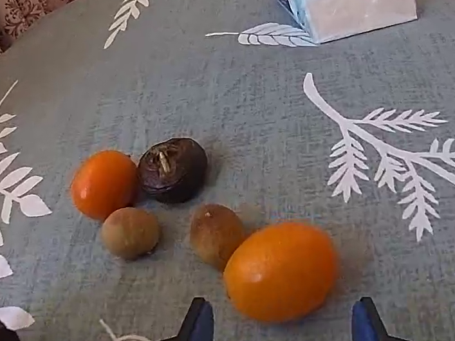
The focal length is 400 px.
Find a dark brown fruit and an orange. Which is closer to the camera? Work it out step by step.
Dark brown fruit: at (174, 167), depth ≈ 19.9 cm
Orange: at (281, 271), depth ≈ 13.9 cm
Depths: 13.9 < 19.9
Answer: orange
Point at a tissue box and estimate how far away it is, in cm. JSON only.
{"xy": [331, 4], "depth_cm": 25.5}
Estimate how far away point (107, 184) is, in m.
0.20
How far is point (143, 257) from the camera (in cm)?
19.2
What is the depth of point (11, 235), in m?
0.22
